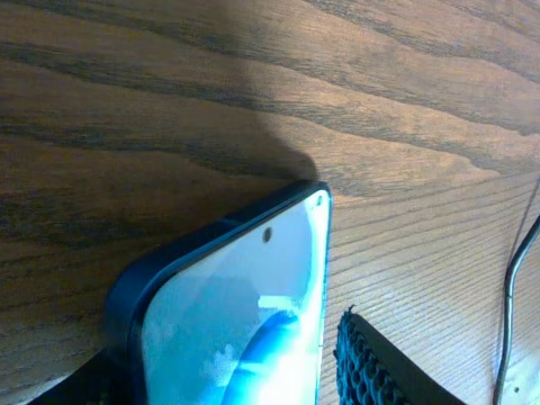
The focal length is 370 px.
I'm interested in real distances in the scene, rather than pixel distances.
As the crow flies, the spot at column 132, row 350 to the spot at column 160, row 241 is 34 mm.
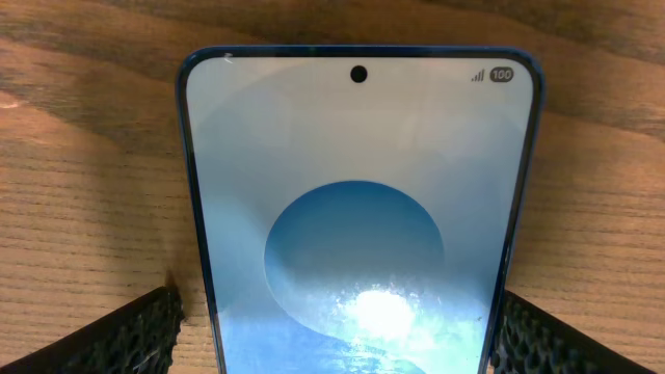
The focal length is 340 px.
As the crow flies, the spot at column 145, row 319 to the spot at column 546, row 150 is 106 mm.
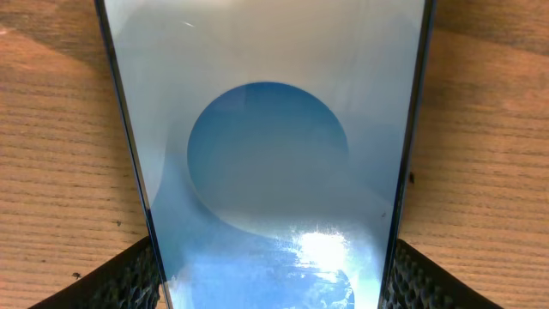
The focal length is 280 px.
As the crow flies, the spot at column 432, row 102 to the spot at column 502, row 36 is 23 mm.
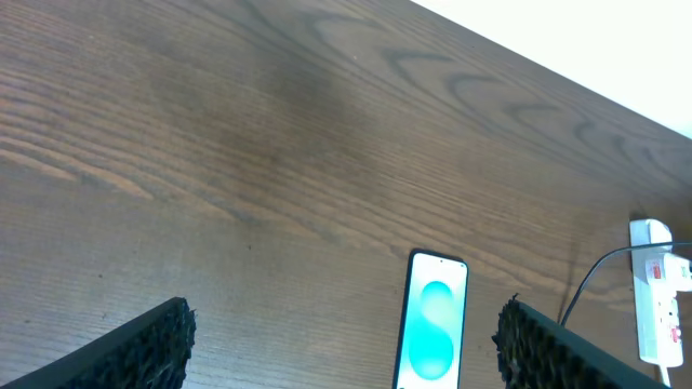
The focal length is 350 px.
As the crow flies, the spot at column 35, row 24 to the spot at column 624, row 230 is 779 mm.
